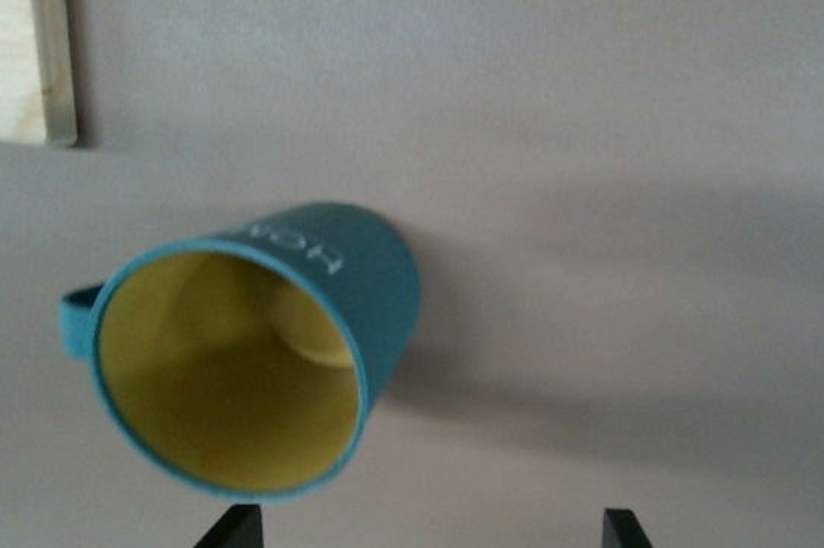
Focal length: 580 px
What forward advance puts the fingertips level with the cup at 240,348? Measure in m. Roughly 0.075 m.
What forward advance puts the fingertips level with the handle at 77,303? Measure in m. Roughly 0.031 m.
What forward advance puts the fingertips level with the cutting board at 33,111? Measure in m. Roughly 0.079 m.
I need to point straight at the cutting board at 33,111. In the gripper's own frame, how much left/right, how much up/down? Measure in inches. You'd move 6.4 in to the left and 5.1 in up.
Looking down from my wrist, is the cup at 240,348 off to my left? yes
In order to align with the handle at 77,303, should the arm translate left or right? It's left for the handle at 77,303.
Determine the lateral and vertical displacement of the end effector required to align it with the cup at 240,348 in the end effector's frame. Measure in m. Aligning the claw with the cup at 240,348 in the end effector's frame takes 0.083 m to the left and 0.036 m up.
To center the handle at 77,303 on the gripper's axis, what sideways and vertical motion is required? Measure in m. The sideways and vertical offset from the gripper's axis to the handle at 77,303 is 0.118 m to the left and 0.059 m up.
